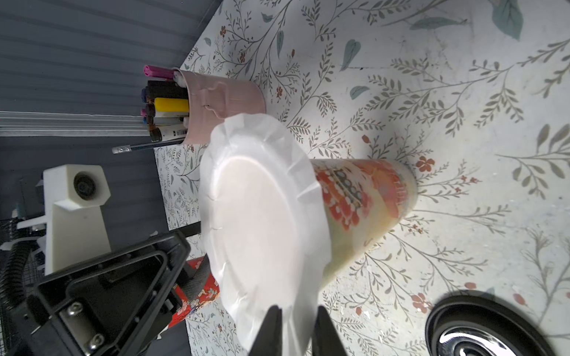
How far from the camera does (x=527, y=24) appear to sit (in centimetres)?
16.3

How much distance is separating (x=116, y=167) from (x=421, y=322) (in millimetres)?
848

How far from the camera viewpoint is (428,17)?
0.686ft

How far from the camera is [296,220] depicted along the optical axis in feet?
0.33

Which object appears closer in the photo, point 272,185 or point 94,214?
point 272,185

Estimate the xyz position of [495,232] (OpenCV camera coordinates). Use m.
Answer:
(0.168, 0.041, 0.186)

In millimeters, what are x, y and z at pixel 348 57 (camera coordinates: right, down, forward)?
(71, -124, 271)

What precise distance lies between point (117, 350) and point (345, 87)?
28.1 centimetres

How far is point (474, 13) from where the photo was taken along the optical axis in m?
0.18

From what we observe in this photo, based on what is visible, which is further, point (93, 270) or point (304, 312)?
point (93, 270)

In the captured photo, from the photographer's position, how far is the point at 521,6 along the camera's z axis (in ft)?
0.54

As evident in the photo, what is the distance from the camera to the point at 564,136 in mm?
155

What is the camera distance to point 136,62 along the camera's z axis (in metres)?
0.55

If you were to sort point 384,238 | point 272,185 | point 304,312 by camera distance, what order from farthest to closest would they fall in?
point 384,238 → point 272,185 → point 304,312

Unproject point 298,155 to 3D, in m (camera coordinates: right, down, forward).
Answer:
(0.006, -0.009, 0.103)

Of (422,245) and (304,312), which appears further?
(422,245)

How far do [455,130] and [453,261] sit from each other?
108 millimetres

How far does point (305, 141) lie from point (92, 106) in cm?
63.8

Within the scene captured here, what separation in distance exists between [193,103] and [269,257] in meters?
0.25

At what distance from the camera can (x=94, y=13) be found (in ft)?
1.34

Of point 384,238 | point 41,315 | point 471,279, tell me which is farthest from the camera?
point 384,238

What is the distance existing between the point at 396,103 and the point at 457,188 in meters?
0.09

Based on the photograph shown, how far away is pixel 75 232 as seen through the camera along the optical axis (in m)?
0.18
